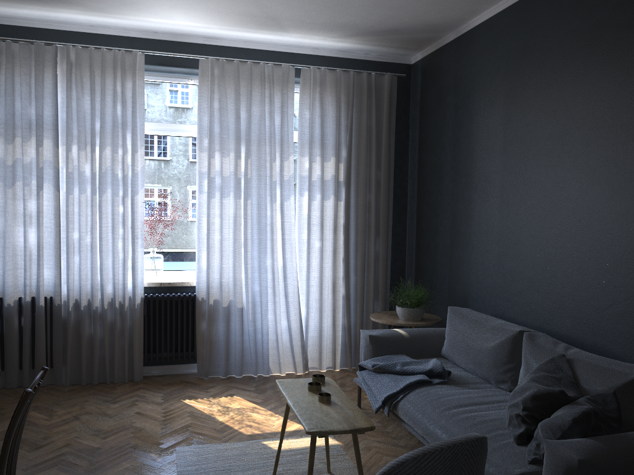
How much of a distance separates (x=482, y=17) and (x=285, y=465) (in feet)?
11.4

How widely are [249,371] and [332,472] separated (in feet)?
6.49

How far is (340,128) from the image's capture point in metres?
5.00

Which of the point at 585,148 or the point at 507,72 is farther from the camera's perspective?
the point at 507,72

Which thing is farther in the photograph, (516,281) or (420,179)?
(420,179)

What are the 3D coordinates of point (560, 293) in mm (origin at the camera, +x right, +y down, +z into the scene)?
(1487, 288, 3350)

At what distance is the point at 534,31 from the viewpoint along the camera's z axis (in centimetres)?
359

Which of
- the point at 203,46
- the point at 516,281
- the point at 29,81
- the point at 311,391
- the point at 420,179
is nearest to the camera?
the point at 311,391

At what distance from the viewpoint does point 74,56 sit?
14.5ft

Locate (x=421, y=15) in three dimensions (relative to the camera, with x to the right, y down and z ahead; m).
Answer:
(0.80, -1.77, 4.21)

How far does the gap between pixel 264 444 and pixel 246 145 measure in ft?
8.30

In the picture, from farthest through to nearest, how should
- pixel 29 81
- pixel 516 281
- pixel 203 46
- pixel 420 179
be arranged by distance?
pixel 420 179 > pixel 203 46 > pixel 29 81 > pixel 516 281

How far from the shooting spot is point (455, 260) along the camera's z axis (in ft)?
15.0

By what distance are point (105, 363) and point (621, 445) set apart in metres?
3.85

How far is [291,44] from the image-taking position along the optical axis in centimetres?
501

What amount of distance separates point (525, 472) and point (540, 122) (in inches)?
87.2

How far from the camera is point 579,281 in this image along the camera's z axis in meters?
3.19

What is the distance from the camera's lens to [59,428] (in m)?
3.65

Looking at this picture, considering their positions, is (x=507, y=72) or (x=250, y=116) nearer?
(x=507, y=72)

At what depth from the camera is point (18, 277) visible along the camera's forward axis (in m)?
4.44

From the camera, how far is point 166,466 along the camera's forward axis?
314 centimetres

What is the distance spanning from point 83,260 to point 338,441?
2.54 meters

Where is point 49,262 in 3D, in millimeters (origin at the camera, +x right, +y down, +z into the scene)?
(-2193, 134, 4496)
